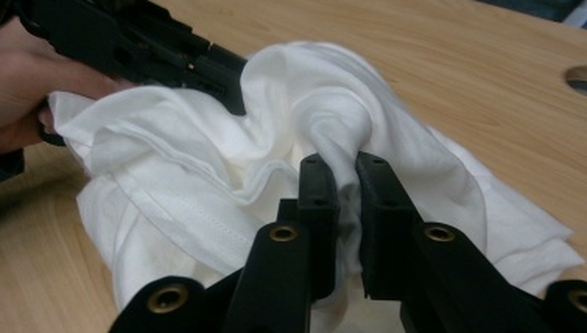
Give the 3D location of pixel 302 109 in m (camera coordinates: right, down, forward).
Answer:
(0.004, -0.022, 0.133)

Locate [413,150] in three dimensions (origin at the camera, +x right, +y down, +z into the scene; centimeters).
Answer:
(4.7, -0.6, 12.9)

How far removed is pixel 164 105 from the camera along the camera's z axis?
16.8 centimetres

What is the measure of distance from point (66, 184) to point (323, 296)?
10.94 inches

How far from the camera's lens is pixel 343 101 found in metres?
0.129

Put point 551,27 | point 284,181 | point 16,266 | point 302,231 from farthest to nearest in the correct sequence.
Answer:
point 551,27, point 16,266, point 284,181, point 302,231

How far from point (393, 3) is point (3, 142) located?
1.364ft

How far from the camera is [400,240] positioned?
0.252 ft

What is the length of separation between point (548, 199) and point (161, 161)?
0.245 metres

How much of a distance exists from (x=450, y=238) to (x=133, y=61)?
7.29 inches

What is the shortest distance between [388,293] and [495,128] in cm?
24.7

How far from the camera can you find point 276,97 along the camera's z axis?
14.5 cm

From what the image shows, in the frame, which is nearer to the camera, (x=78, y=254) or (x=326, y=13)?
(x=78, y=254)

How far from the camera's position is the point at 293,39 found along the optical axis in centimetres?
39.2

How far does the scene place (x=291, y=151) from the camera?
135mm

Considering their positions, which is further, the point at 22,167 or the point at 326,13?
the point at 326,13

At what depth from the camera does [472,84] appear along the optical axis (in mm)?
308

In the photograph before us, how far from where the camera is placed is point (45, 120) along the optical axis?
0.217 meters

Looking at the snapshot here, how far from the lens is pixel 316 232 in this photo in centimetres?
7.7

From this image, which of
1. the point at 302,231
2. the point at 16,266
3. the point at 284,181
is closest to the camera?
the point at 302,231

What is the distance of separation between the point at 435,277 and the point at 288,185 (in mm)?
73

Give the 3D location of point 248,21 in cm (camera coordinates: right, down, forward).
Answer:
(-5.7, -18.7, 43.5)

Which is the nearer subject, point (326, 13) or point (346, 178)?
point (346, 178)
